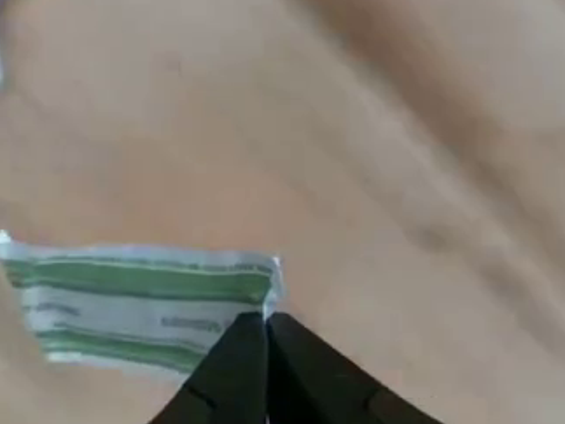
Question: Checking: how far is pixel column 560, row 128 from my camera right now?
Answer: Pixel column 560, row 128 sits about 15.1 cm away.

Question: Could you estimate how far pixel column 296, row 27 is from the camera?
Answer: Depth: 14.1 cm.

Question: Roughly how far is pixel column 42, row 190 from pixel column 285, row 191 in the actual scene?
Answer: Roughly 6.4 cm in a straight line.

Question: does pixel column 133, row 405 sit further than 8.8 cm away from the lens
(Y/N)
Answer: Y.

